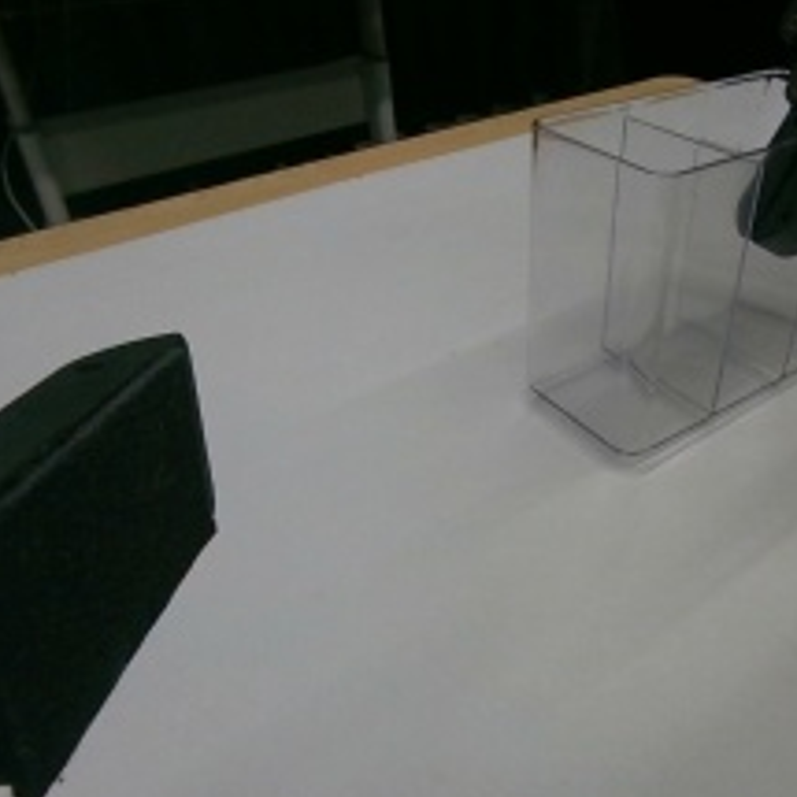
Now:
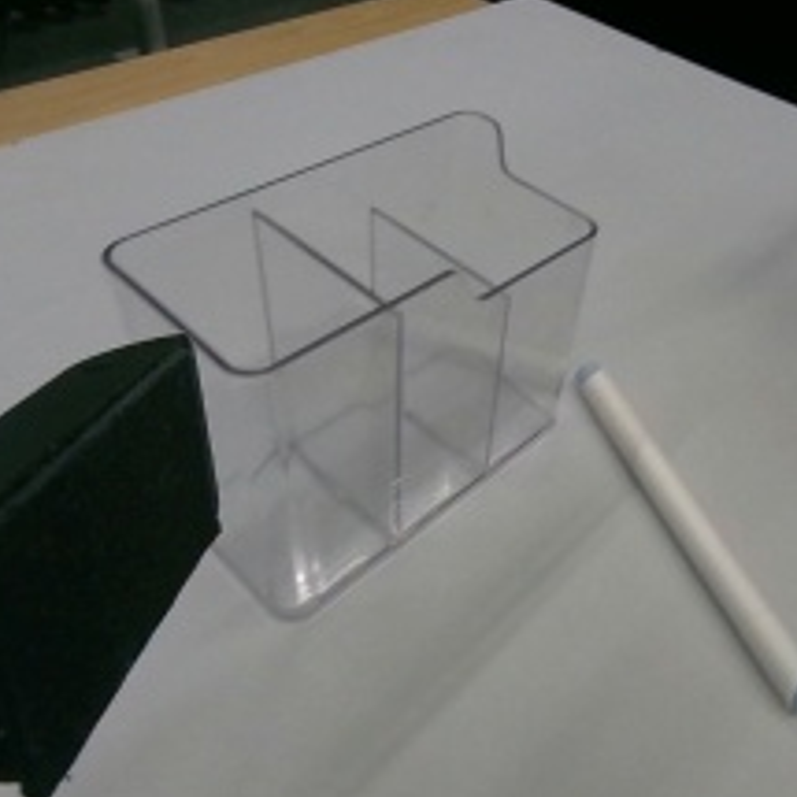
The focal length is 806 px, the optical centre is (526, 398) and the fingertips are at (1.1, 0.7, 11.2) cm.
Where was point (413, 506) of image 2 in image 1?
[726, 394]
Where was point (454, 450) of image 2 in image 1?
[755, 364]
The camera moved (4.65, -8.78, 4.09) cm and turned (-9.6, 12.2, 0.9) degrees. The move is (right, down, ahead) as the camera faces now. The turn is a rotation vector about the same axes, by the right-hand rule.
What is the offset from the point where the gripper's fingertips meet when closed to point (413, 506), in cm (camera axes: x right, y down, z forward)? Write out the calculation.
Match in image 1: (726, 394)
Lens distortion: small
Corrected for the turn = (726, 394) rotated by (9.6, -12.2, -0.9) degrees = (551, 257)
Parallax in y = 257 - 506 = -249 px
Pixels from centre = 257 - 398 = -141 px
Depth = (focal length * move down - pixels from centre * move ahead) / parallax = (806 * (-8.78) - (-141) * 4.09) / (-249) = (-7076.68 - (-576.69)) / (-249) = -6499.99 / (-249) = 26.1 cm
Right of the camera = (x - centre x) * depth / focal length = (413 - 526) * 26.1 / 806 = -3.7 cm
Down from the camera = (y - centre y) * depth / focal length = (506 - 398) * 26.1 / 806 = 3.5 cm
Offset = (right, down, depth) - fingertips = (-3.7, 3.5, 26.1) - (1.1, 0.7, 11.2) = (-4.8, 2.8, 14.9) cm
Between the fingers? no
